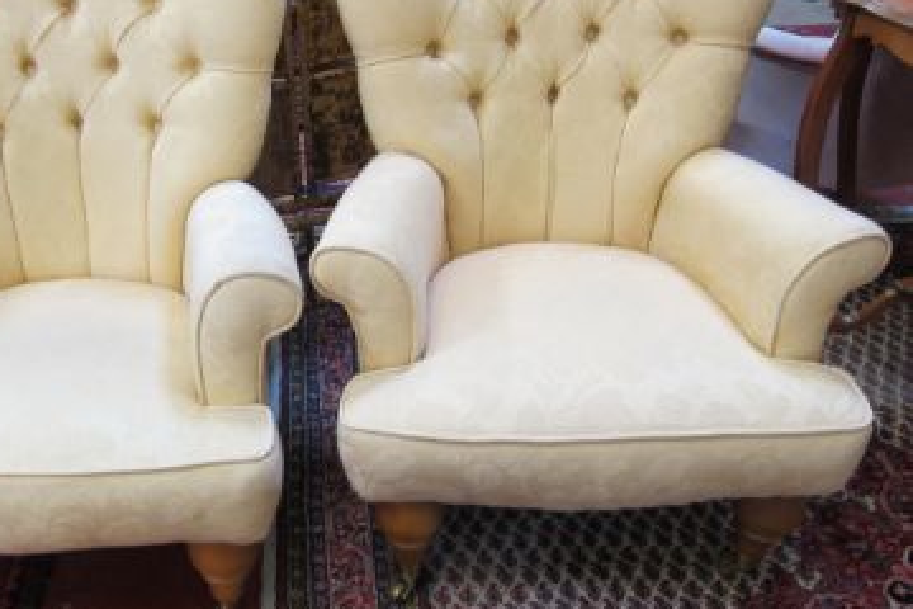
- the chair seat cushion at (594, 392) estimated length (m): 0.6
- est. distance the table leg at (825, 100) to the tufted chair back at (556, 46) (m): 0.6
- the chair seat cushion at (594, 392)/the cream upholstered armchair at (49, 257) farther from lens: cream upholstered armchair
- farther from lens, the table leg at (825, 100) or the tufted chair back at (556, 46): table leg
